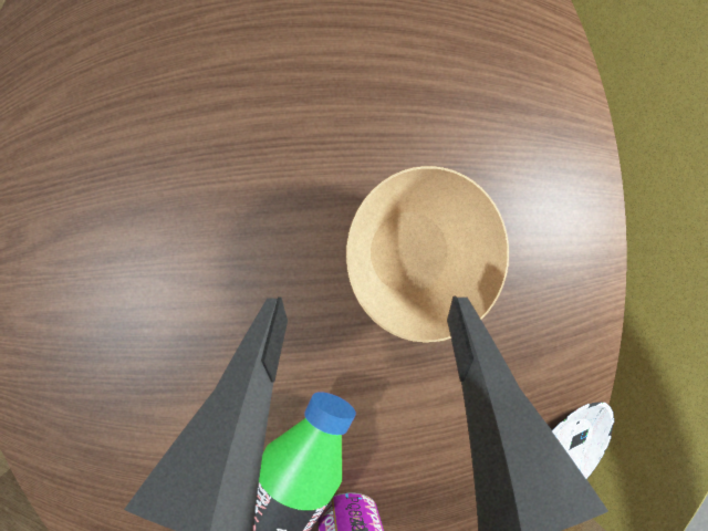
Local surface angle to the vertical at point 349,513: 0°
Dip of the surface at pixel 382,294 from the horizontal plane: 60°
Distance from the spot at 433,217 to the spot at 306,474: 7.3 inches
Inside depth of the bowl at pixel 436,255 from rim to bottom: 1.8 inches
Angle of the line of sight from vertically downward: 9°
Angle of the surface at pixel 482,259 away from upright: 23°
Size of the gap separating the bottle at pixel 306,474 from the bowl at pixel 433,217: 2.4 inches
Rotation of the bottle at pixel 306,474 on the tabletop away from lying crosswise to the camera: 66°
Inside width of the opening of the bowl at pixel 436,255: 3.7 inches
